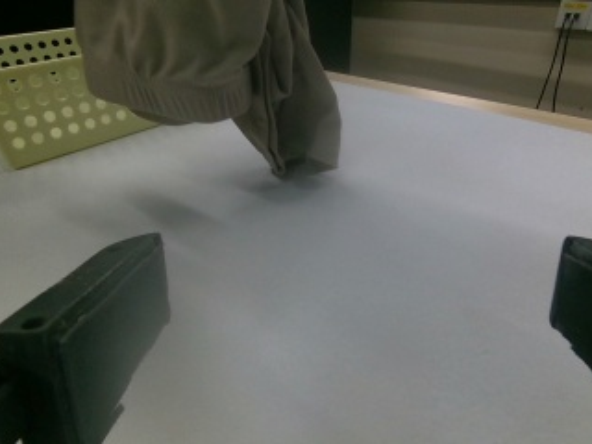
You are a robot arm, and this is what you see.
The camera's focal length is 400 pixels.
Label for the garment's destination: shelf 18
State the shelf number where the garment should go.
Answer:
The garment should go on shelf 18.
dist the surface at <298, 82> to the basket @ <17, 102>? Use mm. Just the number.
Answer:
243
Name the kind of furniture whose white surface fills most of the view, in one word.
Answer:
Table
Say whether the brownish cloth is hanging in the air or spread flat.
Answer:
hanging in the air
Is the gap between the camera and the basket @ <17, 102> smaller than 180 millimetres? Answer yes or no.
Answer:
No.
What's the distance between the surface at <330, 137> and the surface at <123, 404>? Use mm. Just the number.
Answer:
203
Identify the one closer to the camera: the surface at <465, 73> or the surface at <143, 182>.
Answer:
surface at <143, 182>
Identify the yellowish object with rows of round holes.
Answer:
It is a plastic basket.
